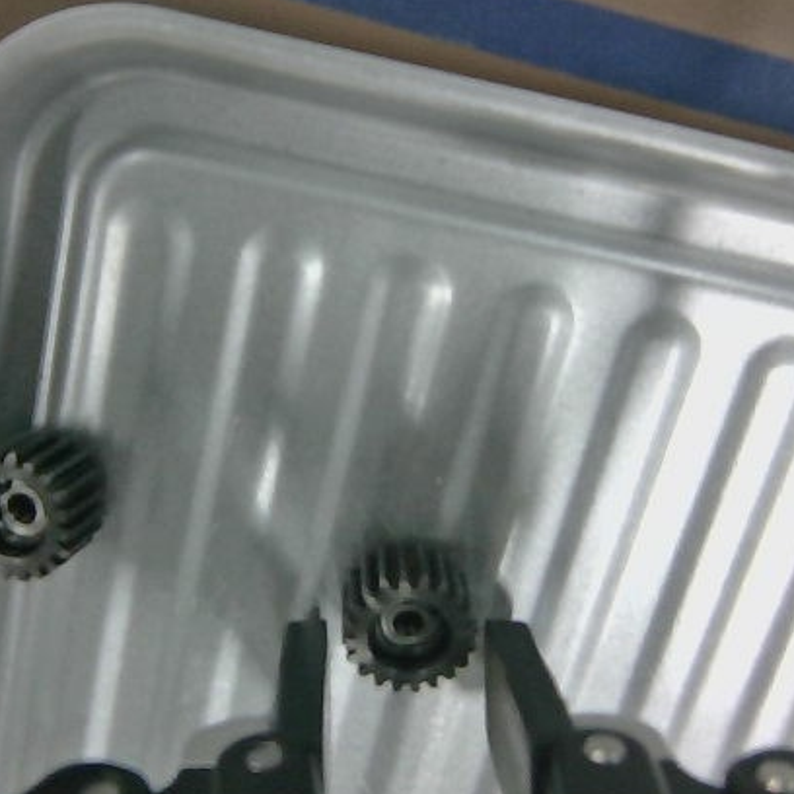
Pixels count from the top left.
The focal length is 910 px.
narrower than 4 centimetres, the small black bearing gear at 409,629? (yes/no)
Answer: yes
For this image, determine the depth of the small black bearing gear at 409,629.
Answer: It's 14.7 centimetres away.
